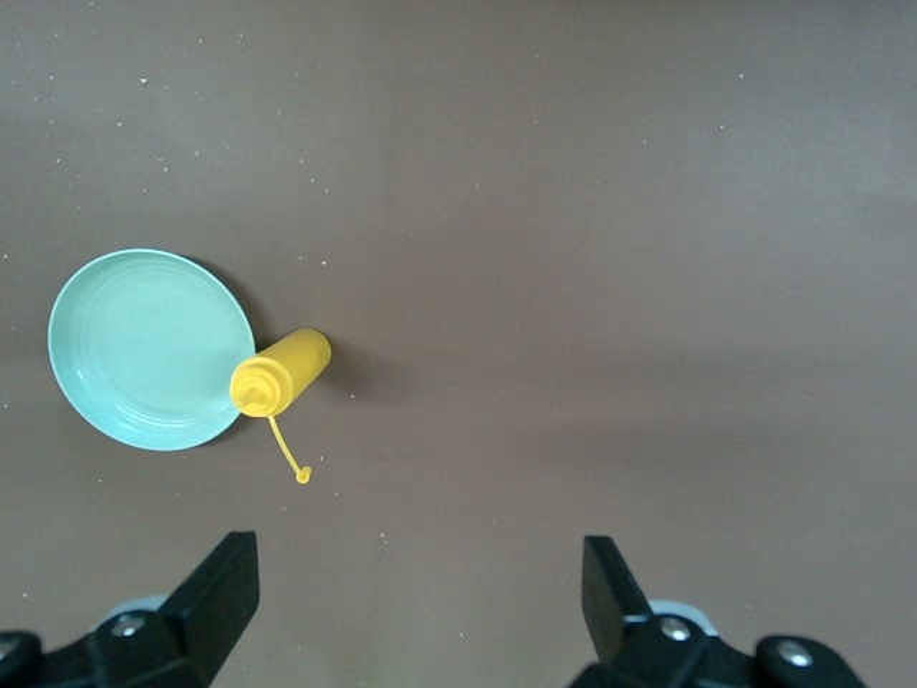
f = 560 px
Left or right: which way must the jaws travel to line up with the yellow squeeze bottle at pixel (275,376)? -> Left.
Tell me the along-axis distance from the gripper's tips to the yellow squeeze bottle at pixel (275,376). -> Approximately 9.9 inches.
